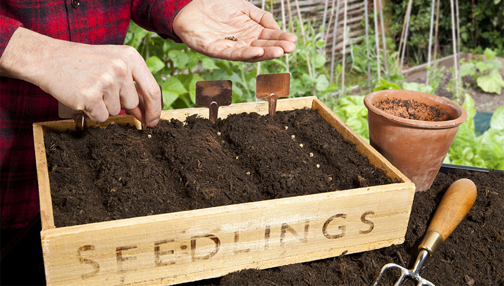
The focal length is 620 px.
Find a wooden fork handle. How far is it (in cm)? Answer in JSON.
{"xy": [449, 214], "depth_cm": 76.4}
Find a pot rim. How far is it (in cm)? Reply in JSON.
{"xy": [414, 121], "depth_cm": 79.8}
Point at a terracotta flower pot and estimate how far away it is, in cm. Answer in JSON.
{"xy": [414, 133], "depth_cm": 81.1}
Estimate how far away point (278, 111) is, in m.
0.975
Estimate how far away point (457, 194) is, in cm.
79.1
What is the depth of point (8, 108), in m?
0.857
